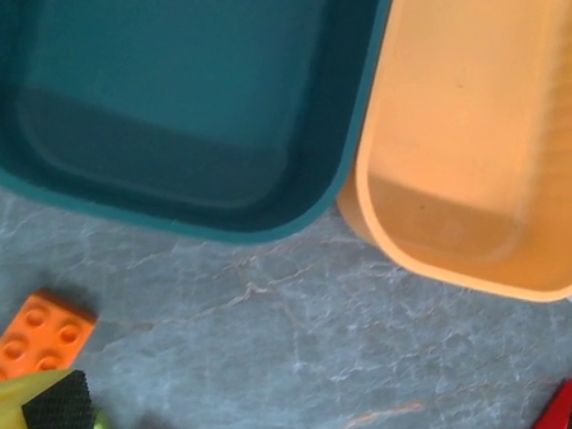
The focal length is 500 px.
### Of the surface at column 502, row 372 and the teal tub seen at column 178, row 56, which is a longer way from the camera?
It would be the surface at column 502, row 372.

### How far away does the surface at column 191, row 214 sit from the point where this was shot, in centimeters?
Approximately 25.5 centimeters.

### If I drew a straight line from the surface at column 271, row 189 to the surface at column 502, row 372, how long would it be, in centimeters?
My estimate is 20.2 centimeters.

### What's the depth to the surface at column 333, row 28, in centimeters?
The camera is 27.3 centimeters from the surface at column 333, row 28.

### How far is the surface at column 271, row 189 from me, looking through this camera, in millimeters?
The depth is 277 millimeters.

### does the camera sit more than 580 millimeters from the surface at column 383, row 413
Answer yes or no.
No

